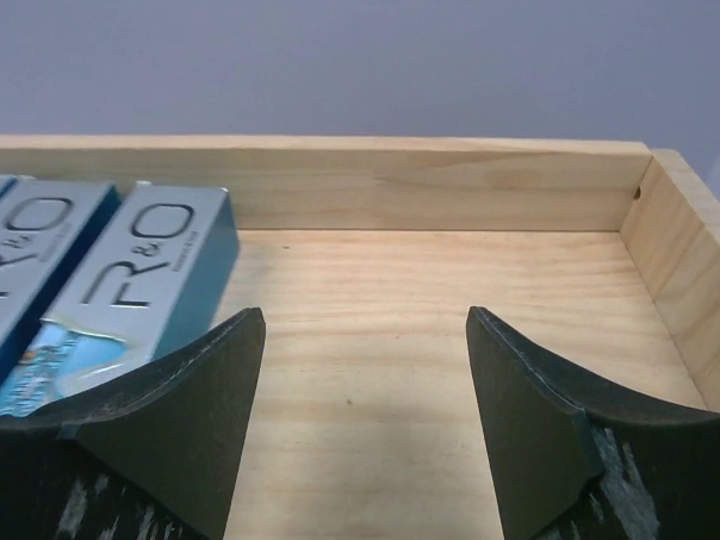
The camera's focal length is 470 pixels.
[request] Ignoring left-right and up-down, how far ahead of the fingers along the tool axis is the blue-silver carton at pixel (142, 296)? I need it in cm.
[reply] ~2.3cm
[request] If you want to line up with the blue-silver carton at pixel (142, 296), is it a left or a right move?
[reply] left
